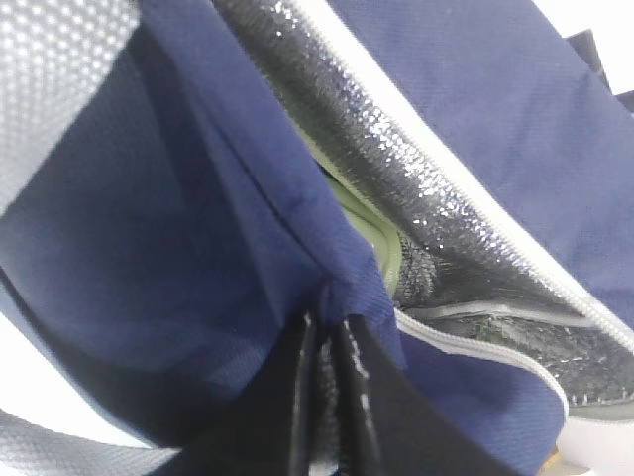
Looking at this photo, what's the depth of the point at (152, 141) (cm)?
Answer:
That's 11.6 centimeters.
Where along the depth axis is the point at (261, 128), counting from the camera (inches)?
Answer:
4.2 inches, roughly.
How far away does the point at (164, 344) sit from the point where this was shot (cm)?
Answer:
The point at (164, 344) sits about 14.1 centimeters away.
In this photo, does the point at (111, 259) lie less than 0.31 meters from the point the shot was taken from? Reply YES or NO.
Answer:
YES.
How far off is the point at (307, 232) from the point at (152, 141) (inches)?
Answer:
1.7 inches or so.
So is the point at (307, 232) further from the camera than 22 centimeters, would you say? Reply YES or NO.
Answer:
NO.
